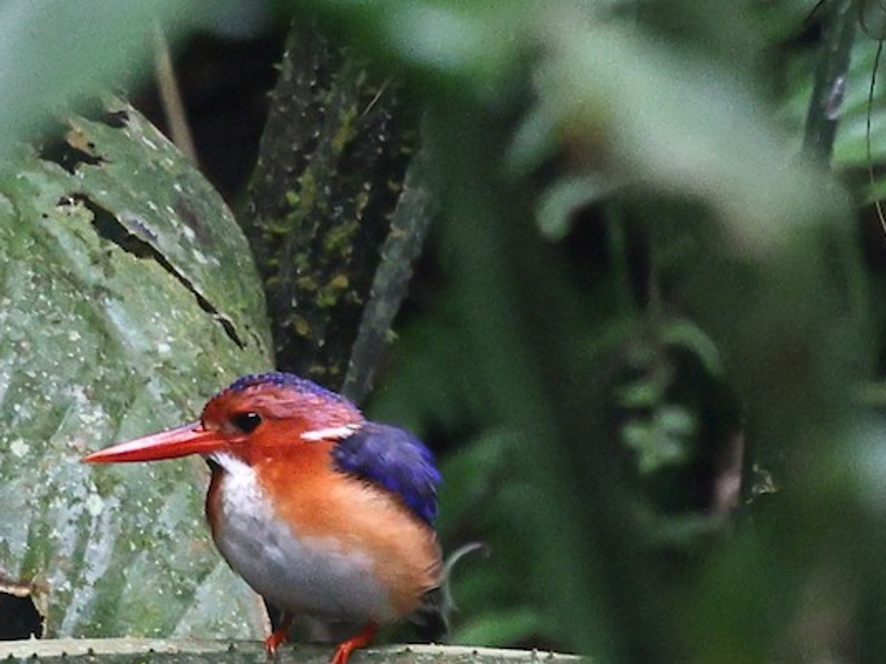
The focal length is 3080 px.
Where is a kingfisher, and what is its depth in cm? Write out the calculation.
Position in the image: (311, 505)
Edge pixels: (203, 405), (422, 600)
Apparent span = √((422 - 203)² + (600 - 405)²) = 293 px
True span ≈ 5.7 cm
Depth = focal length · true span / apparent span = 3080 · 5.7 / 293 = 59.9 cm
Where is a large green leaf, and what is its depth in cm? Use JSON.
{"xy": [70, 366], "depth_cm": 49.1}
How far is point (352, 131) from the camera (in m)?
0.532
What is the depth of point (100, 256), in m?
0.508
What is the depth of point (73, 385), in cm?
49.0
